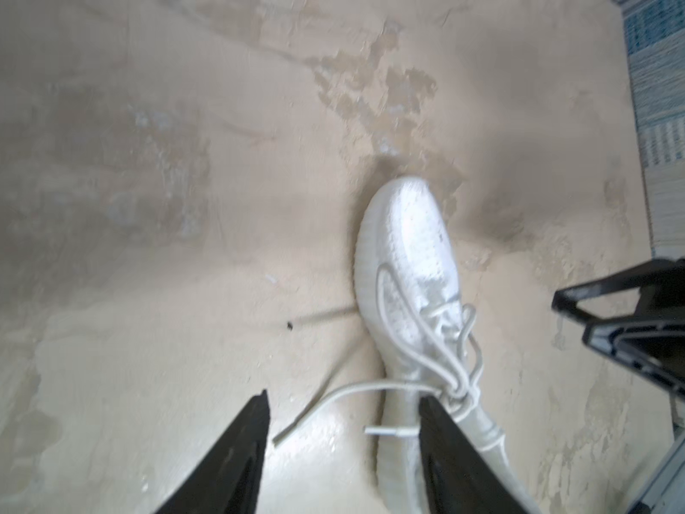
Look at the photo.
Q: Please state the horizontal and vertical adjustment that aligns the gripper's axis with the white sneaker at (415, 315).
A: 5.0 centimeters right, then 3.5 centimeters down
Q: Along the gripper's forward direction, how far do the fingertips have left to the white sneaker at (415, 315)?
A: 9.0 centimeters
